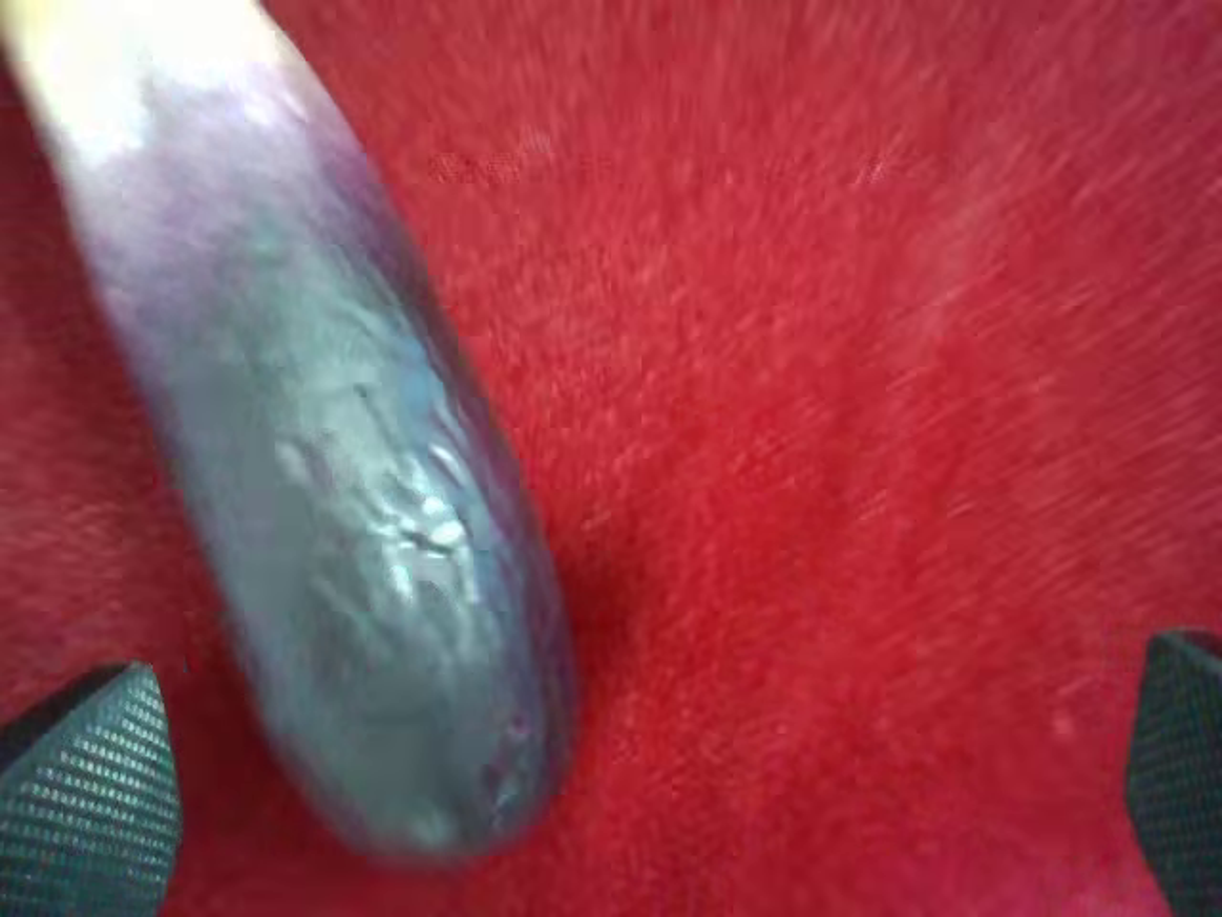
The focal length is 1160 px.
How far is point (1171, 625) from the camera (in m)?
0.196
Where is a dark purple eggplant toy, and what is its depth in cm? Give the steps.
Pixel: (365, 575)
Endpoints: (166, 455), (453, 344)
Span in pixels = sqrt((453 - 166)^2 + (455 - 344)^2) = 308 px
Actual span: about 3.7 cm
Depth = focal length * actual span / span in pixels = 1160 * 3.7 / 308 = 13.9 cm
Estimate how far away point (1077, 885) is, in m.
0.200
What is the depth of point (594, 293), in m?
0.180
